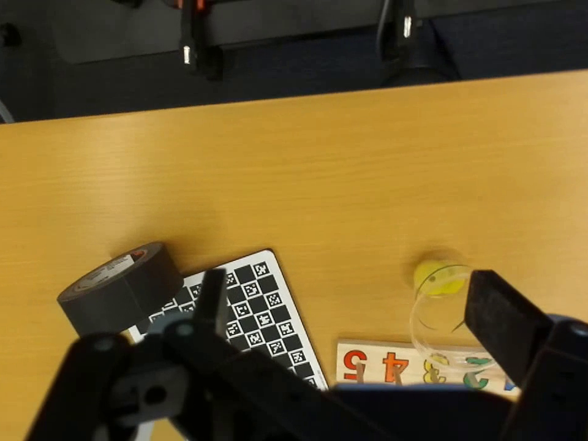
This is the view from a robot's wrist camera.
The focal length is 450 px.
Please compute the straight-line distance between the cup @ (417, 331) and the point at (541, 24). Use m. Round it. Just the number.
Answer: 1.09
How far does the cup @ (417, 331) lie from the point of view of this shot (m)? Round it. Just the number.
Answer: 0.52
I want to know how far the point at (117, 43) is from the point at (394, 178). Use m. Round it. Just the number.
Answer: 0.36
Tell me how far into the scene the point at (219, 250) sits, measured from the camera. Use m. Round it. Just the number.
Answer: 0.51
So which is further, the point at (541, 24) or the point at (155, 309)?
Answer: point at (541, 24)
